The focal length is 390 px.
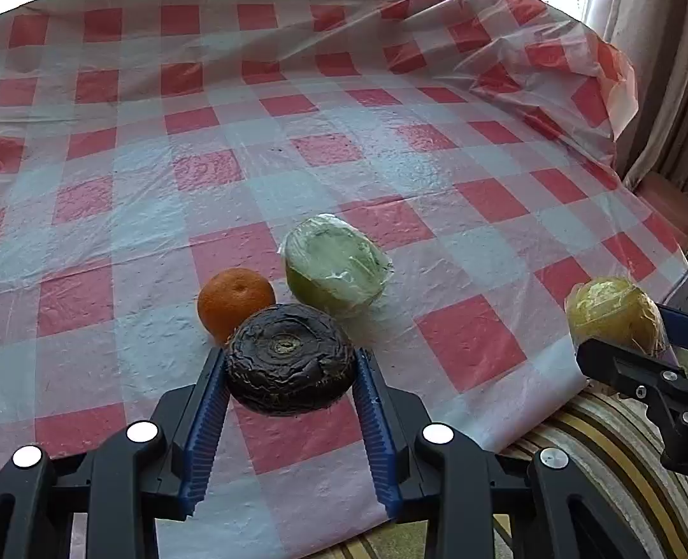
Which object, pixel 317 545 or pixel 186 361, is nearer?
pixel 317 545

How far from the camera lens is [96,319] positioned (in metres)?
0.202

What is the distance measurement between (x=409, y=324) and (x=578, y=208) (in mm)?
252

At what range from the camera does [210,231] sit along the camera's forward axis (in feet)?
0.865

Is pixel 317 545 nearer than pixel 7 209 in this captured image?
Yes

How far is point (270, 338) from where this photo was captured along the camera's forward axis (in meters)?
0.115

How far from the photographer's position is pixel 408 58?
0.530 metres

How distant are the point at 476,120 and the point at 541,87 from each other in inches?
4.94

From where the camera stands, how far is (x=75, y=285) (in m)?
0.215

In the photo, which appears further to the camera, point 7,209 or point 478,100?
point 478,100

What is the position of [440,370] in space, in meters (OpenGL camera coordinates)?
(0.055, -0.051, -0.212)

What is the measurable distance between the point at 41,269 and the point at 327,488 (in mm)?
238

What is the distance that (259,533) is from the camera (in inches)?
5.64

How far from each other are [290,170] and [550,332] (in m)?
0.239

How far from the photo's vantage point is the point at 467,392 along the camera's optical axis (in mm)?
203

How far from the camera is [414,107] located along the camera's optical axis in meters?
0.449

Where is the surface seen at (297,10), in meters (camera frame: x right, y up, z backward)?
(-0.058, 0.404, -0.488)

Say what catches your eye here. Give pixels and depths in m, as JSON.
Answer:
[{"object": "glossy red-and-white checked plastic sheet", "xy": [176, 139], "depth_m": 0.346}]
